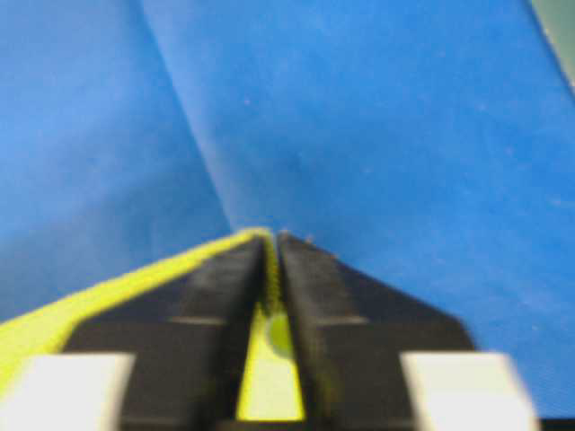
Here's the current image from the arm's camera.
[INFO] the towel at 269,377 depth: 9 inches
[INFO] viewer distance to the surface at 264,140: 11 inches
[INFO] camera range to the surface at 475,239: 10 inches
[INFO] the surface at 384,121 depth estimate: 11 inches
[INFO] depth of the surface at 404,116: 11 inches
[INFO] camera range to the surface at 553,350: 3 inches
[INFO] d(the towel at 269,377, the surface at 404,116): 5 inches
